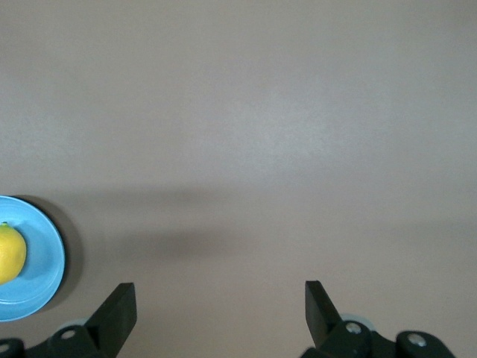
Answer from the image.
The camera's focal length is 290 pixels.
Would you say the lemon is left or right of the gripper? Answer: left
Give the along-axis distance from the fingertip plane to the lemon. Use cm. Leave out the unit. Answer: 26.1
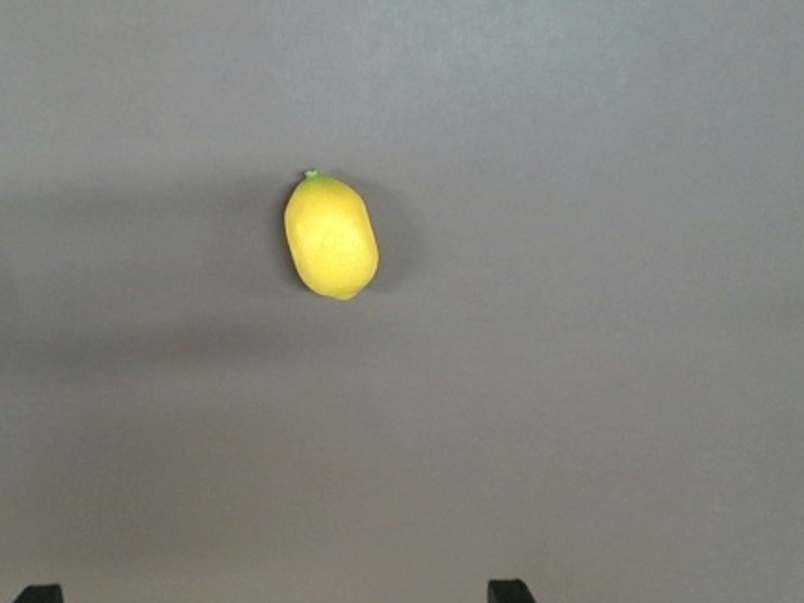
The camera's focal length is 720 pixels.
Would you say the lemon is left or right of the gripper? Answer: right
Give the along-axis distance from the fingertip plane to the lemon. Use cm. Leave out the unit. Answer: 32.6
